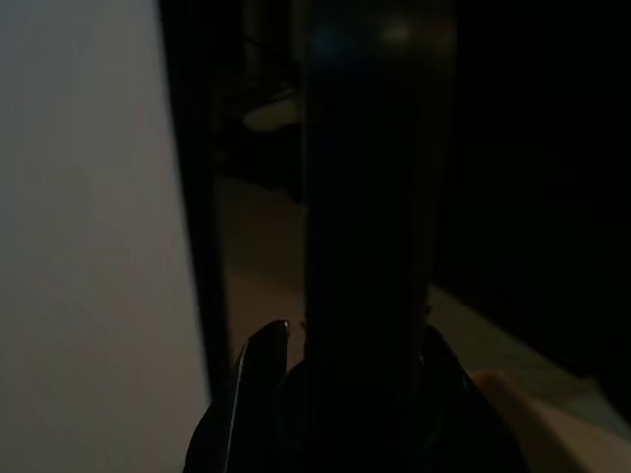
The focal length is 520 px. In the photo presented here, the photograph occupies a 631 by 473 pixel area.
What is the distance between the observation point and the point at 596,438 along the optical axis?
33.92 inches

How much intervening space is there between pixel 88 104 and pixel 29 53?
6.1cm

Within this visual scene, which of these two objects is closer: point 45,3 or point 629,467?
point 45,3

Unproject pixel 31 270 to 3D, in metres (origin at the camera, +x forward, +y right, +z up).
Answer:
(0.540, -0.306, -0.037)

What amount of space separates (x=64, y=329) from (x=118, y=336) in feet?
0.200

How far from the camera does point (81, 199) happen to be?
513 millimetres

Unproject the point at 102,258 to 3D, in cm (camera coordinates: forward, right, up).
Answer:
(54.8, -23.1, -2.3)

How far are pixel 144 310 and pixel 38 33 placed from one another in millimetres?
305

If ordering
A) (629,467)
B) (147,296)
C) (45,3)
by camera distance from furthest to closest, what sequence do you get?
(629,467)
(147,296)
(45,3)

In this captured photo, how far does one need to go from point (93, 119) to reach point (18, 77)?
0.070m

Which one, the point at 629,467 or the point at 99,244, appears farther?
the point at 629,467

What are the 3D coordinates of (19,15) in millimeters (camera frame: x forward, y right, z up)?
(421, -247, 185)

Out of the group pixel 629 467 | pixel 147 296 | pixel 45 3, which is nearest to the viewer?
pixel 45 3

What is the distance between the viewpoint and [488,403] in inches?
3.04

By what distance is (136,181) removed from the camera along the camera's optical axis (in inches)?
20.03

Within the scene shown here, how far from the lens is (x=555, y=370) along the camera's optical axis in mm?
934

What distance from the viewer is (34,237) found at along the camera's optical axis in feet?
1.720

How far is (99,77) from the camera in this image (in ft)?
1.502

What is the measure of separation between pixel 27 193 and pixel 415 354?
53.3 cm

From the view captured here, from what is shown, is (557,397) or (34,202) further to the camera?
(557,397)

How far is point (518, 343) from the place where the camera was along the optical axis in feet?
3.199

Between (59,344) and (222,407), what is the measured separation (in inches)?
23.55

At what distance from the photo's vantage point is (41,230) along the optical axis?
522mm
